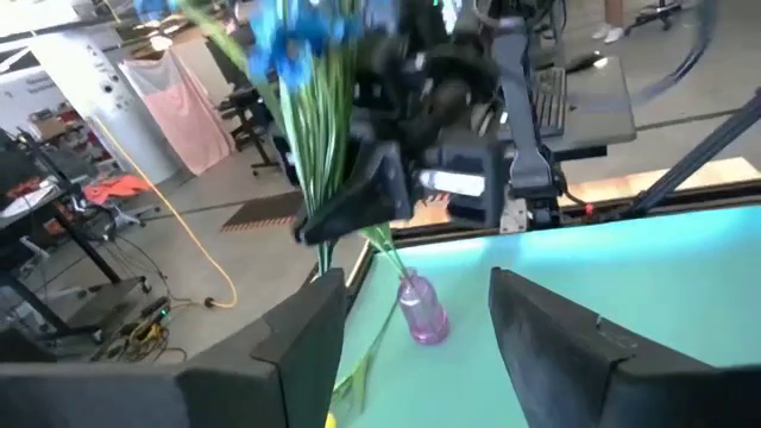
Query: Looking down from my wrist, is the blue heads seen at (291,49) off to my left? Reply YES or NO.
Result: YES
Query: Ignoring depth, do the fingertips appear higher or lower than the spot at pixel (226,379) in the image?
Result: higher
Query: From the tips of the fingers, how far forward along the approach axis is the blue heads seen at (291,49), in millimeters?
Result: 100
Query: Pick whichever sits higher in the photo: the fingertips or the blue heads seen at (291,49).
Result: the blue heads seen at (291,49)
